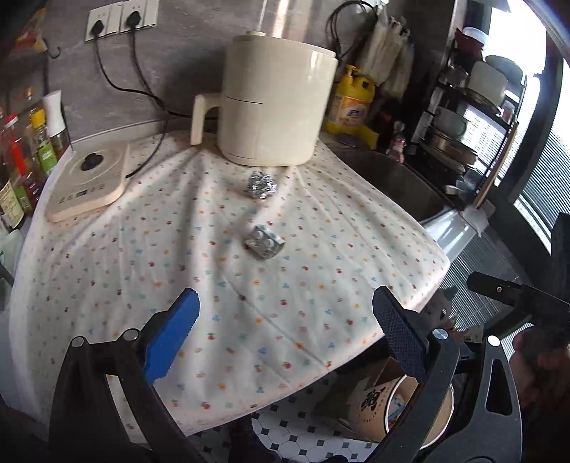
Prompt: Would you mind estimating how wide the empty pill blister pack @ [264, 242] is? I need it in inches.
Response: Approx. 1.8 inches

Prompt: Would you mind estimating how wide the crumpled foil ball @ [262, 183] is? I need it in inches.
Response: Approx. 1.8 inches

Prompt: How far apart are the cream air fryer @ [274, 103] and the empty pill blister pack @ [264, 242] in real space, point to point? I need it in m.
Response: Approx. 0.233 metres

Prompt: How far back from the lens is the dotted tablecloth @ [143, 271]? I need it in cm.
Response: Approx. 22.0 centimetres

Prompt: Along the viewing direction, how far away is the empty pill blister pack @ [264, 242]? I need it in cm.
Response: Approx. 26.6 centimetres

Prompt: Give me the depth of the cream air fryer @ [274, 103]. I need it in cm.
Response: Approx. 32.3 centimetres

